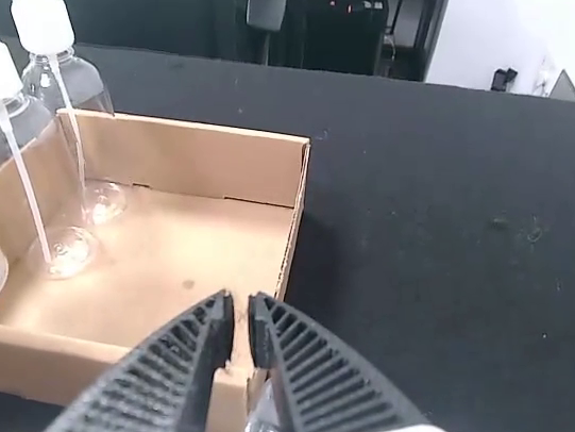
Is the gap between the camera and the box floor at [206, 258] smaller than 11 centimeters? No
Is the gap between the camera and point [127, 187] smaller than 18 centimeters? No
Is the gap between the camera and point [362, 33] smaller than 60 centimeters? No
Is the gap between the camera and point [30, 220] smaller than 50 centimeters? Yes
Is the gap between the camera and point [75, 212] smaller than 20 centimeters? No
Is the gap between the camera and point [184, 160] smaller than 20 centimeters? No
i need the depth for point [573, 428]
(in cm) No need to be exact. 21 centimeters
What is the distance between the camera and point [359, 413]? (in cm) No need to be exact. 9 centimeters
